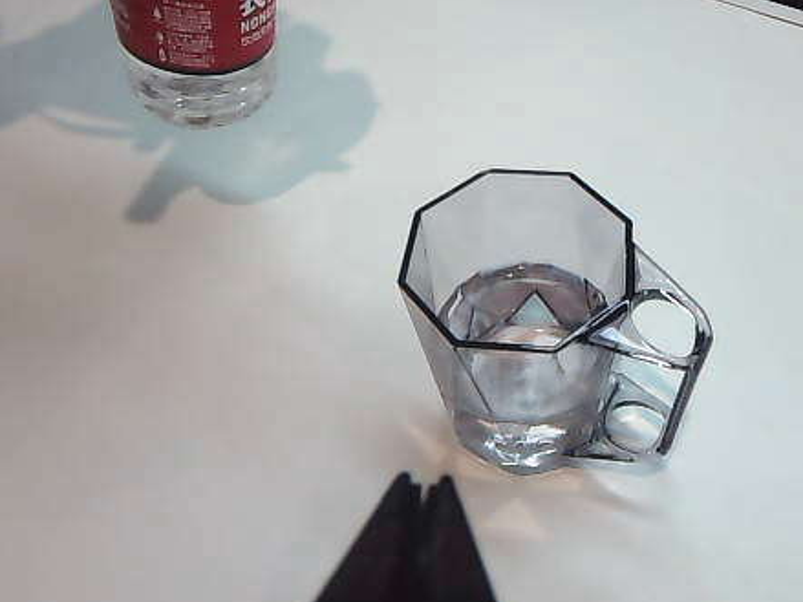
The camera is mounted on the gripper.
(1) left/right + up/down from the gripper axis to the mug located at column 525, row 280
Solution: 0.5 inches to the right, then 4.9 inches down
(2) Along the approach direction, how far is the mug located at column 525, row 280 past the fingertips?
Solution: 8.0 inches
